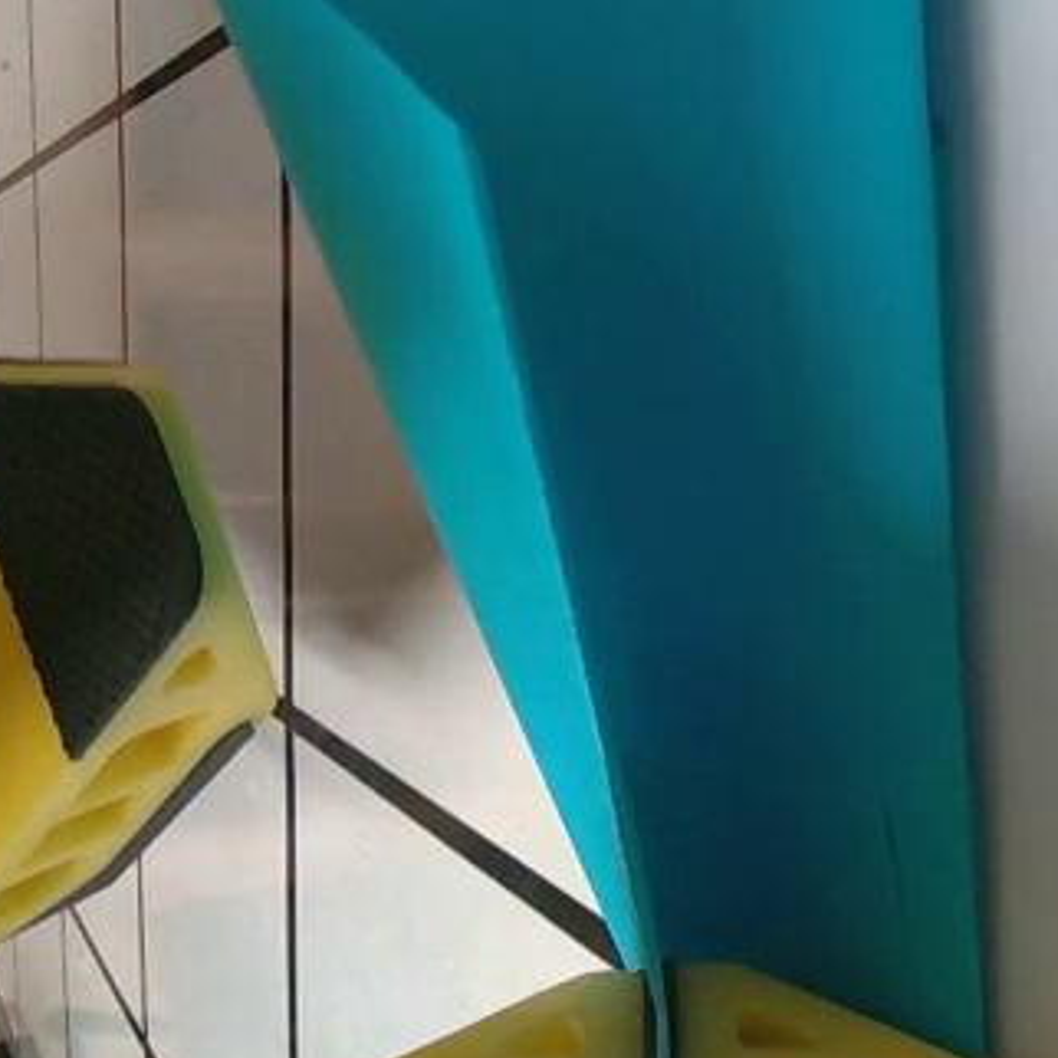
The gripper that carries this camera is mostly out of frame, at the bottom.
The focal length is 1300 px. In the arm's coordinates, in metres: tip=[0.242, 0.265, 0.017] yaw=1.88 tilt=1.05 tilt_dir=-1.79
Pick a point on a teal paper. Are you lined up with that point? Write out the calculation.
Teal paper: pixel (576, 21)
Where the gripper would land, going straight down: (775, 1012)
Gap right in the picture ~ 0.008 m (measured in the arm's xy plane; from this camera angle, the point appears left of the landing spot)
Gap up in the picture ~ 0.068 m
Picture right, in the arm's axes = (cos(yaw), sin(yaw)) = (cos(1.88), sin(1.88)) = (-0.304, 0.953)
Picture up, in the arm's axes = (-sin(yaw), cos(yaw)) = (-0.953, -0.304)
Move = gap right * picture right + gap up * picture up = 0.008 * (-0.304, 0.953) + 0.068 * (-0.953, -0.304) = (-0.067, -0.013) m
New position = tip + move = (0.242, 0.265) + (-0.067, -0.013) = (0.175, 0.252) m
Distance to move = sqrt((-0.067)**2 + (-0.013)**2) = 0.068 m
Lined up (within 0.02 m)? 0.068 >= 0.02, so no
